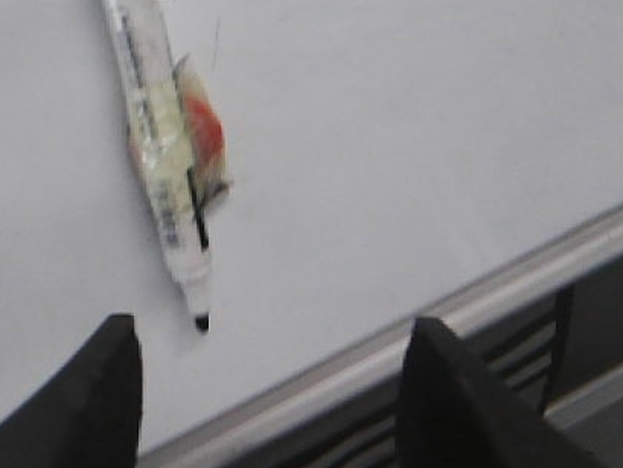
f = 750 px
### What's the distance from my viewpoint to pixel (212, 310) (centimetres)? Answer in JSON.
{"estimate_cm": 26.1}

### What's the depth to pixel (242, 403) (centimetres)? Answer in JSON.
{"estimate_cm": 27.7}

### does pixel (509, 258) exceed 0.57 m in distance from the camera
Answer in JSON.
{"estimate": false}

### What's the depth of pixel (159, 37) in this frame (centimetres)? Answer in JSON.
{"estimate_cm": 20.5}

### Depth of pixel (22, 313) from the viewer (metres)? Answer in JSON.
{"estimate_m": 0.242}

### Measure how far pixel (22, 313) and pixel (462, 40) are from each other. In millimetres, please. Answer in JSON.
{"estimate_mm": 172}

